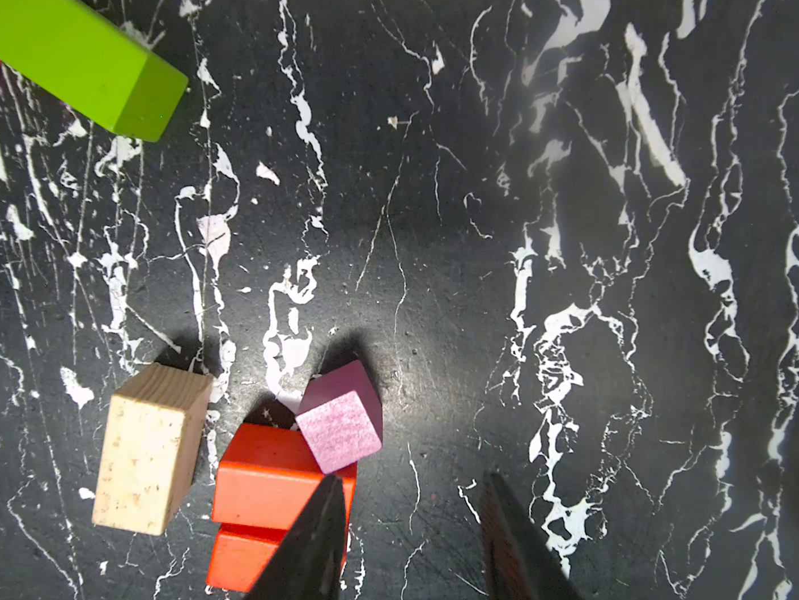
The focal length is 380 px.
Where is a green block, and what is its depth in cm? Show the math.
Position in the image: (2, 4)
Opposite edges: (31, 79), (82, 2)
Size in the image = sqrt((82 - 31)**2 + (79 - 2)**2) = 92 px
Real size ~ 3.0 cm
Depth = focal length * real size / size in the image = 380 * 3.0 / 92 = 12.4 cm
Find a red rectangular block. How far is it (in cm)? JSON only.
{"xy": [270, 474], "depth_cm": 16.7}
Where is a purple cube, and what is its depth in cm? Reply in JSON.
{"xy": [338, 415], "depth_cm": 16.4}
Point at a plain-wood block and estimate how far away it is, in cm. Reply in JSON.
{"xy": [161, 404], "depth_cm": 15.9}
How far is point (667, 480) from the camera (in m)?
0.223
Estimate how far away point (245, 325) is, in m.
0.183
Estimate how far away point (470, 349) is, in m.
0.195
